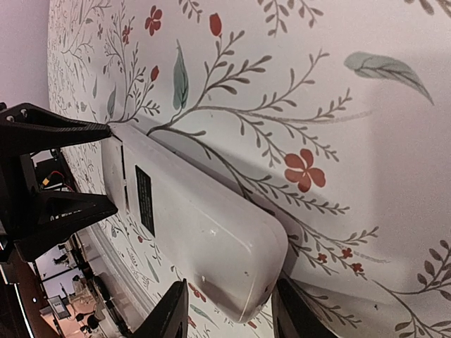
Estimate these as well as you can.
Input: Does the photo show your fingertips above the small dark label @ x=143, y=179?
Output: no
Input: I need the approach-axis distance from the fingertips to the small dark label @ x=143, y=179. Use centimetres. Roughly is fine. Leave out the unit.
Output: 3
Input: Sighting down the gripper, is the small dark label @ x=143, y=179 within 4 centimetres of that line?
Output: no
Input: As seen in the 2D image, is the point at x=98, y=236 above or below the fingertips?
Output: above
